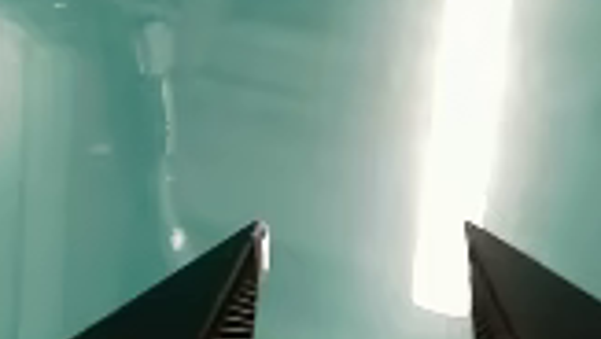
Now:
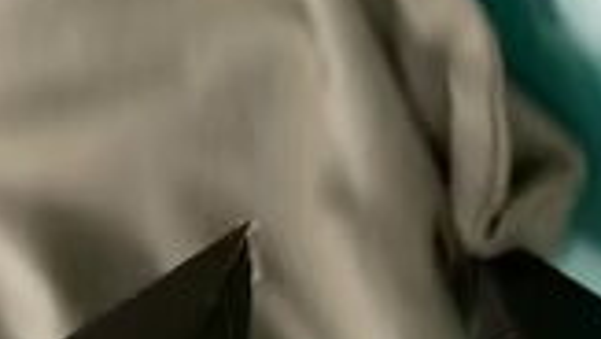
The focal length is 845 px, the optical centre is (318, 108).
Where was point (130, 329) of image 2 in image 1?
on the gripper
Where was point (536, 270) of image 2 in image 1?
on the gripper
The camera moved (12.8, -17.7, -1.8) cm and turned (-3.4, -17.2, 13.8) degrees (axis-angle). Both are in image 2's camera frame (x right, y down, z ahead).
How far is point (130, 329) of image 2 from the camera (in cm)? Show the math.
In image 1: it moves with the camera, so can't triangulate
Depth by eye ≈ 14.1 cm
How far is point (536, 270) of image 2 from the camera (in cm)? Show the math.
In image 1: it moves with the camera, so can't triangulate
Depth by eye ≈ 16.3 cm
